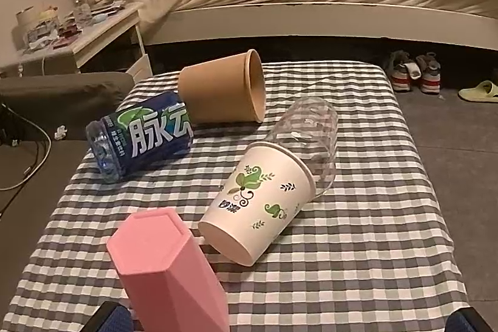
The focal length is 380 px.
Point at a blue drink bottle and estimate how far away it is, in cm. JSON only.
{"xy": [142, 140], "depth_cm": 36.6}
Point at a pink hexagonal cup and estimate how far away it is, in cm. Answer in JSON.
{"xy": [169, 283], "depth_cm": 19.6}
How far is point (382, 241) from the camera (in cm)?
31.1
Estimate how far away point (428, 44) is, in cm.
150.6
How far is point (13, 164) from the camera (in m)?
0.785
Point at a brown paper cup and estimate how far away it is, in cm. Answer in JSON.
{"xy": [224, 94], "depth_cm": 40.2}
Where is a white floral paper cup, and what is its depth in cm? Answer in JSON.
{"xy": [257, 203], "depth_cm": 27.7}
